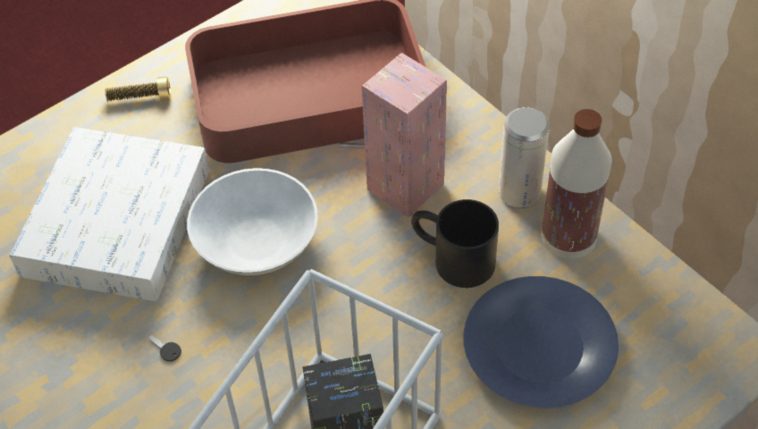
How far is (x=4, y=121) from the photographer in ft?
9.15

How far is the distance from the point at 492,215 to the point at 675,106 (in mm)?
358

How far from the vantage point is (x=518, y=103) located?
1941 millimetres

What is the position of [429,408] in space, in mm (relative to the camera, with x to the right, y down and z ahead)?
(56, 214, 1352)

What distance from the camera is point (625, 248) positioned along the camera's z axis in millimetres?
1490

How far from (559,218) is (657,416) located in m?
0.25

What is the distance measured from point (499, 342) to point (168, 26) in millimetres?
1790

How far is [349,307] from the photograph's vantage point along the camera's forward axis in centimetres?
144.9

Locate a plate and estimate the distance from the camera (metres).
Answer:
(541, 341), 1.408 metres

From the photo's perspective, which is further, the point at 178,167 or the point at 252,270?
the point at 178,167

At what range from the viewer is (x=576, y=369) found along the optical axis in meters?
1.38

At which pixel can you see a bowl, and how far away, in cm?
(252, 221), 152.5 cm

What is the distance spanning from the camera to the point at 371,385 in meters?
1.25

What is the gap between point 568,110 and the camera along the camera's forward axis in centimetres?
183.8

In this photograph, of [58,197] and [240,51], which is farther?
[240,51]

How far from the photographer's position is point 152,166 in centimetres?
152.8

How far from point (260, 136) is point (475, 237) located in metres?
0.30

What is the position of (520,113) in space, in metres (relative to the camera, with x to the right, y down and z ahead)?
(0.167, -0.119, 1.449)

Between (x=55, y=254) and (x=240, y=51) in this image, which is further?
(x=240, y=51)
